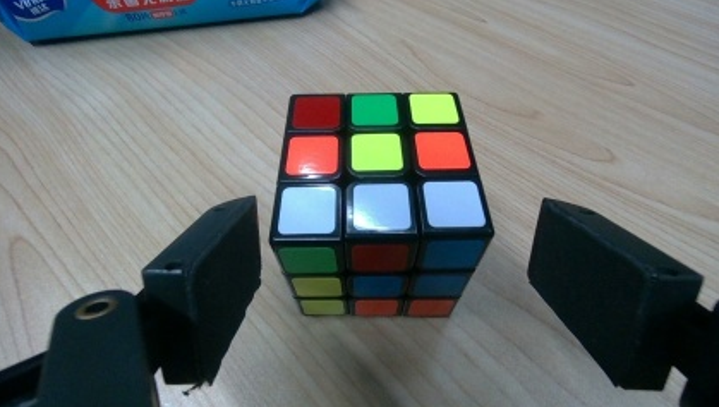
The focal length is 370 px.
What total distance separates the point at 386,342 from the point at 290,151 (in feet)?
0.254

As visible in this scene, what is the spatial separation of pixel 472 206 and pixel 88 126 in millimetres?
206

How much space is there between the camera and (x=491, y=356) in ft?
0.418

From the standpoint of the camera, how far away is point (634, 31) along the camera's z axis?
244 mm

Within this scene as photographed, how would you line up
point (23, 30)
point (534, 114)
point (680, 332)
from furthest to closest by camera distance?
point (23, 30) > point (534, 114) > point (680, 332)

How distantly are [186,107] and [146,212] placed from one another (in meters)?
0.069

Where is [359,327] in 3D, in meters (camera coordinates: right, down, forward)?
(0.000, 0.044, 0.133)

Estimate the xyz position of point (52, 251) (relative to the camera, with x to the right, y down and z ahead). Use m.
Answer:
(-0.126, 0.020, 0.152)

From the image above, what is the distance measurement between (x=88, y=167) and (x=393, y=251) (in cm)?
17.1

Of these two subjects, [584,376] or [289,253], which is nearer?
[289,253]

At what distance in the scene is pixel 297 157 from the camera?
90 millimetres

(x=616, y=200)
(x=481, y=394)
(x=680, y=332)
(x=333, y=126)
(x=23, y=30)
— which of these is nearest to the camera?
(x=680, y=332)

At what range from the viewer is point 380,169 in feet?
0.287

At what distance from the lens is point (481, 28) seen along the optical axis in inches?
9.75

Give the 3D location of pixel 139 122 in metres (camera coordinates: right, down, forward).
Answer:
(-0.116, -0.043, 0.196)

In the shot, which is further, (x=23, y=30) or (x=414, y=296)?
(x=23, y=30)

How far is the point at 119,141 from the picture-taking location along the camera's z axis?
0.188 meters

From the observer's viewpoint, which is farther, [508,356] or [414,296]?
[508,356]

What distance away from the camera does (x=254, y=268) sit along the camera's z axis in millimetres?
90

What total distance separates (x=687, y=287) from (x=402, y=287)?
0.195ft

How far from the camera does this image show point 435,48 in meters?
0.234

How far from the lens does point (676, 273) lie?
0.062 metres

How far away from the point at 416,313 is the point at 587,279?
0.066m
